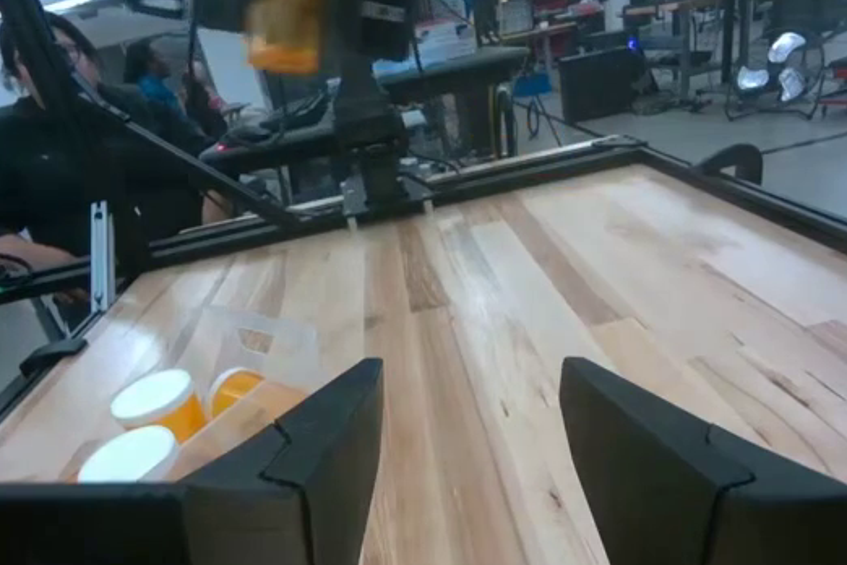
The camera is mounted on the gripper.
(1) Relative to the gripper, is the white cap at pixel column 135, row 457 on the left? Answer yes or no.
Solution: yes
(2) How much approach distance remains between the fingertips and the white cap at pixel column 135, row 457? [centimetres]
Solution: 11.2
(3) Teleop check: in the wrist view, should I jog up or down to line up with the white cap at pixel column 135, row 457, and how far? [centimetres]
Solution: 10.9 down
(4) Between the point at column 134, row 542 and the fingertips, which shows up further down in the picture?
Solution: the point at column 134, row 542
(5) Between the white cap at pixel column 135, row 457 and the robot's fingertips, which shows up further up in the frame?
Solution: the robot's fingertips
